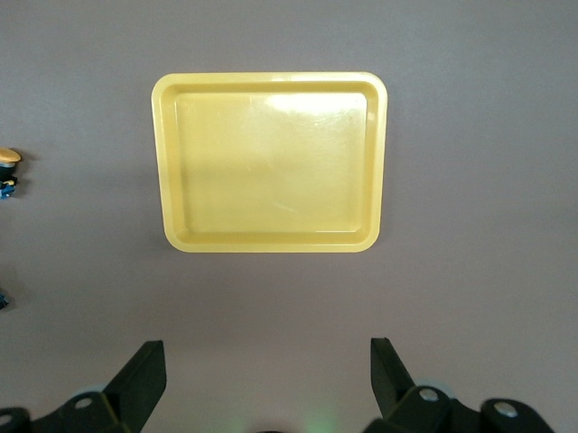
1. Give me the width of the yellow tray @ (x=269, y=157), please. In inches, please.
I'd put it at 13.0in.
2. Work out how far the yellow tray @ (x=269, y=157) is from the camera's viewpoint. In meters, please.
About 0.535m.
